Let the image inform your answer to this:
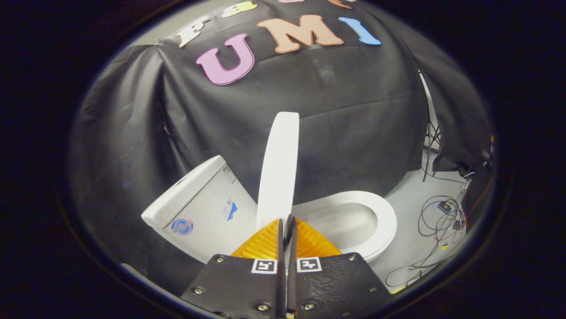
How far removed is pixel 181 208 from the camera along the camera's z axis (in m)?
0.242

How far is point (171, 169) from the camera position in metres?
0.487

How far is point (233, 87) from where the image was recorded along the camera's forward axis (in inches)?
22.86

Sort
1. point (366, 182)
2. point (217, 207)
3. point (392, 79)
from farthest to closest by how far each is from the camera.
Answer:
point (366, 182) > point (392, 79) > point (217, 207)

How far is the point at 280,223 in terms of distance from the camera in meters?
0.121

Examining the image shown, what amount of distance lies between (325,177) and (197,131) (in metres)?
0.735

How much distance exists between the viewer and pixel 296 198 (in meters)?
0.853

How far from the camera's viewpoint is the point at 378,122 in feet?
1.930

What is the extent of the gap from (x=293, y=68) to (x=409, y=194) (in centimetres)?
105.2

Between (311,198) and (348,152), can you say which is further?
(311,198)

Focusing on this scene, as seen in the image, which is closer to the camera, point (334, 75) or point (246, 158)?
point (334, 75)

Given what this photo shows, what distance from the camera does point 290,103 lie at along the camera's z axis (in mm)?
610

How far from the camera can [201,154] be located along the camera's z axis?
0.623 meters

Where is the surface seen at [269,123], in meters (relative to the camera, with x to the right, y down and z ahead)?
(-0.085, -0.225, 0.659)

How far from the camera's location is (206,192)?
1.116 feet

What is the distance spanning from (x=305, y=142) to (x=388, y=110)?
48.5cm

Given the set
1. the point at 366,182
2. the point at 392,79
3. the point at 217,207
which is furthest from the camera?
the point at 366,182

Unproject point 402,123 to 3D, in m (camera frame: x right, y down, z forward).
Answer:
(0.621, -0.259, 0.569)

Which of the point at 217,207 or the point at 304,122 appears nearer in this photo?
the point at 217,207

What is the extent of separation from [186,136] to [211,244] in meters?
0.561

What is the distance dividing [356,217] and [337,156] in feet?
1.205

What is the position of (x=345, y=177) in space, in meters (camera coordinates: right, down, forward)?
(0.321, 0.079, 0.757)

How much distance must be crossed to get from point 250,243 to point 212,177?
357 millimetres
